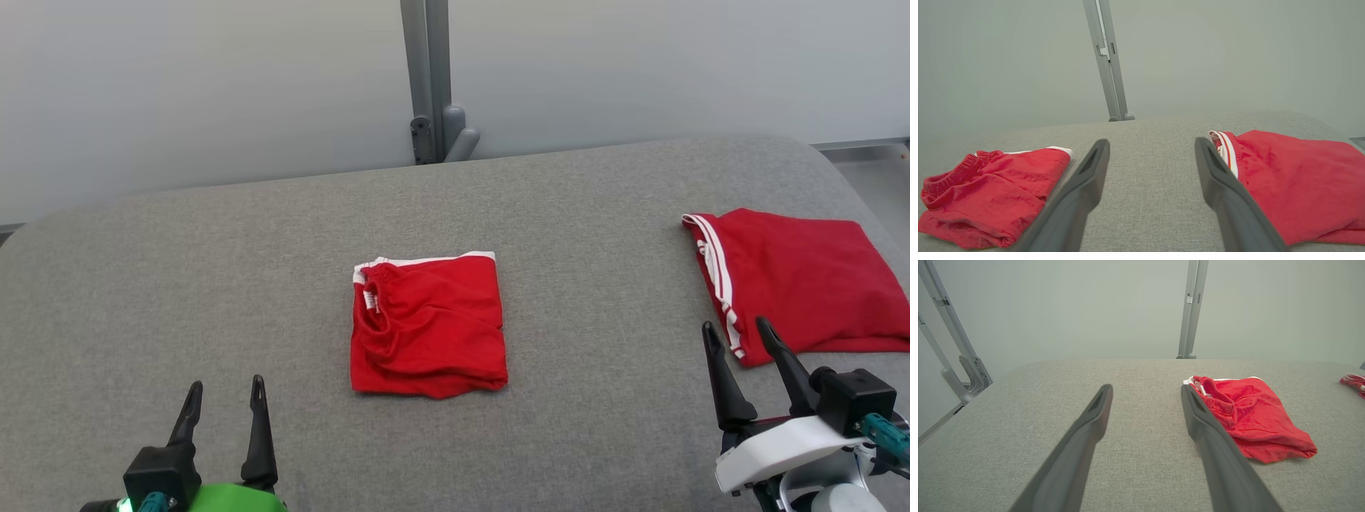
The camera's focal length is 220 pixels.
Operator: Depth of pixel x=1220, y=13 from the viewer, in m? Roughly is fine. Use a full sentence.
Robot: Measured from the camera, pixel x=1220, y=13 is 0.64 m away.
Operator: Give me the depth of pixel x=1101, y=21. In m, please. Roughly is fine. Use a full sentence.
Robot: Pixel x=1101, y=21 sits 0.69 m from the camera.
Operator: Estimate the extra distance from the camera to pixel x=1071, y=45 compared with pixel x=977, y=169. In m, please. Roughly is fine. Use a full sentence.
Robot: The depth gap between pixel x=977, y=169 and the farther pixel x=1071, y=45 is 0.40 m.
